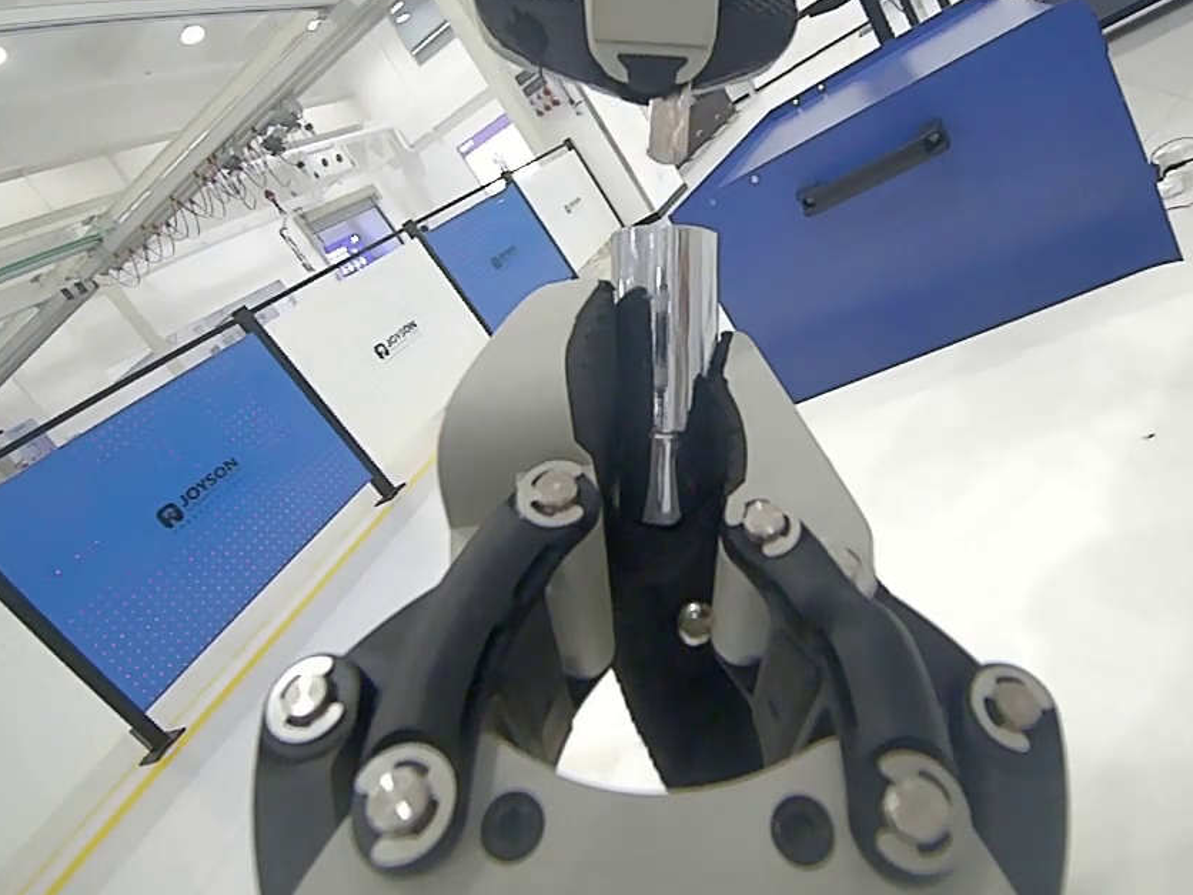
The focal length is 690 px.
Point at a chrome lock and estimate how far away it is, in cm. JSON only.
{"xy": [665, 281], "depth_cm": 12.1}
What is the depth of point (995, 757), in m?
0.067
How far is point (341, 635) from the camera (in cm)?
237.1
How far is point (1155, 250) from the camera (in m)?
0.586
